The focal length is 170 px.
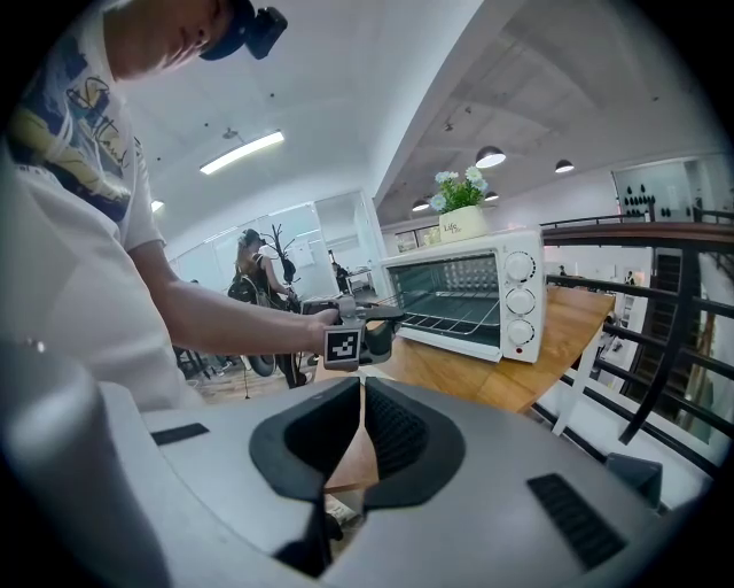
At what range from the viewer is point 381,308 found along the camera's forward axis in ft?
1.08

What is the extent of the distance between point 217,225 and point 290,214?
1540mm

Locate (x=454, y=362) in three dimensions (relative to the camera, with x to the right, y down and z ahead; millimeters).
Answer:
(218, 173, 380)

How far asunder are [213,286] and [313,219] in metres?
2.48

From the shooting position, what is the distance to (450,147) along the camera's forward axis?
2.85 meters

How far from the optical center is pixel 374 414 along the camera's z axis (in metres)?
0.09

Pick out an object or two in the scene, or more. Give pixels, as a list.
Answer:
- wire rack (442, 322)

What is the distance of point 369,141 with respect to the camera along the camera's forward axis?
7.456ft

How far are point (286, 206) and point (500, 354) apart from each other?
3497 millimetres

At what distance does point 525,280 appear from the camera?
0.23 metres

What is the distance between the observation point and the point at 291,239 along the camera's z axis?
297.9 cm

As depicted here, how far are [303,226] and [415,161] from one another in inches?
113.93

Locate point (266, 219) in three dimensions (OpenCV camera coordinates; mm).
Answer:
(-1847, -1339, 2827)

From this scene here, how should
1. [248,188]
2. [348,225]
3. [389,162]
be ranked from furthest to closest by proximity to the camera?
1. [348,225]
2. [248,188]
3. [389,162]

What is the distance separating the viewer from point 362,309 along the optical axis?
316mm

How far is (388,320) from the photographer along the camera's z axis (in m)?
0.33

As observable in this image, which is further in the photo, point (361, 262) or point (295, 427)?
point (361, 262)

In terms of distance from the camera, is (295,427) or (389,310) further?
(389,310)
